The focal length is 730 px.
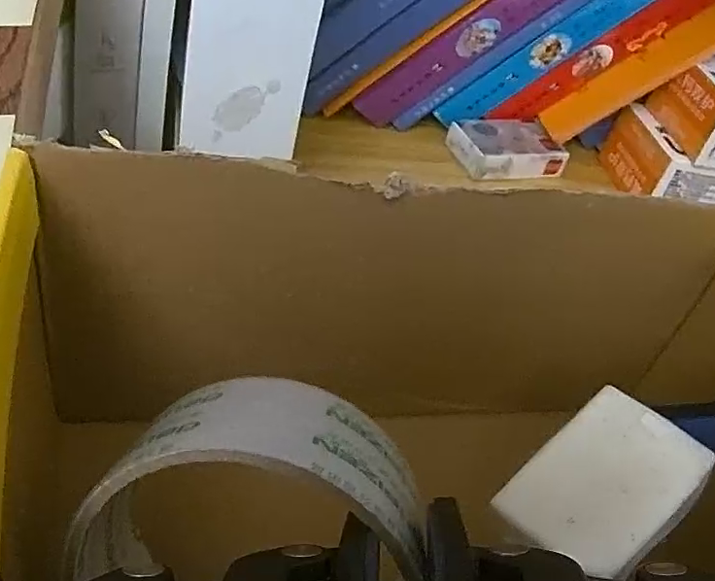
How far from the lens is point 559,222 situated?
21.2 cm

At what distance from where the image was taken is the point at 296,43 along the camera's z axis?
0.698ft

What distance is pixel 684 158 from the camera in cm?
32.4

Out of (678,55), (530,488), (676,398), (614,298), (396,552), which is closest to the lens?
(396,552)

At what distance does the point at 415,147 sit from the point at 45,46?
185 mm

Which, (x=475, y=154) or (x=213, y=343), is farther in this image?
(x=475, y=154)

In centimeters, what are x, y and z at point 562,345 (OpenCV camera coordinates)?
(7.4, 1.9, 25.5)

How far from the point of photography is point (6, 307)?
0.143 meters

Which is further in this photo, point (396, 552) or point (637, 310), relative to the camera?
point (637, 310)

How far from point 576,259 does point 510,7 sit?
5.83 inches

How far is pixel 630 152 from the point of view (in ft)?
1.152

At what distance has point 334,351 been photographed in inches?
9.22

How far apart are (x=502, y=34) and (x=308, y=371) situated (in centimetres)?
18.7

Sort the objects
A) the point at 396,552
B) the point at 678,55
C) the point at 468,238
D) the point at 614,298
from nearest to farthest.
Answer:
the point at 396,552 → the point at 468,238 → the point at 614,298 → the point at 678,55

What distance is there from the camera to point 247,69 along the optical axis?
216 mm

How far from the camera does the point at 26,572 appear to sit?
0.486 feet

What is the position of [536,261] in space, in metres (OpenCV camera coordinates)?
(0.056, -0.009, 0.222)

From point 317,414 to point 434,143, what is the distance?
0.236 meters

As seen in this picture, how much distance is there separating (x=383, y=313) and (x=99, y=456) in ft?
0.356

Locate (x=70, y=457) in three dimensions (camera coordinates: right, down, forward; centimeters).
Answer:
(-9.9, 5.5, 23.0)

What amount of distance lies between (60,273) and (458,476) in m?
0.158

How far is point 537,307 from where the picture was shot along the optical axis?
237 millimetres
